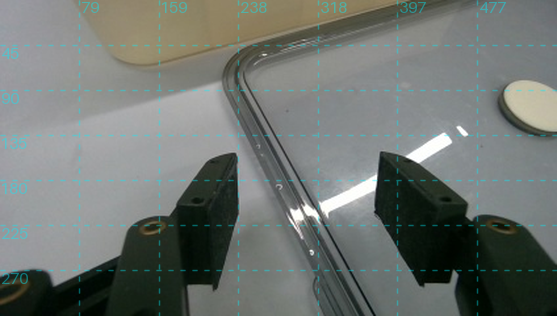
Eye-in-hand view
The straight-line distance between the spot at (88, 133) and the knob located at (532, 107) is 23.2 centimetres.
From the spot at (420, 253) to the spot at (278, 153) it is 7.9 centimetres.
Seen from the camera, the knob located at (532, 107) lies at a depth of 15.4 centimetres.
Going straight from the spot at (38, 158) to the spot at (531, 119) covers 24.6 centimetres.
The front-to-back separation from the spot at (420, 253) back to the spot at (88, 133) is 6.7 centimetres.
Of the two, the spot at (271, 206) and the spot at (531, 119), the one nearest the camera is the spot at (271, 206).
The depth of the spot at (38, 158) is 13.1 centimetres.
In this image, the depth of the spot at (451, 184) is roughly 13.3 centimetres.
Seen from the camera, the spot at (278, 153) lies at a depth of 13.8 centimetres.
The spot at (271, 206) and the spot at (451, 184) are 8.5 centimetres apart.
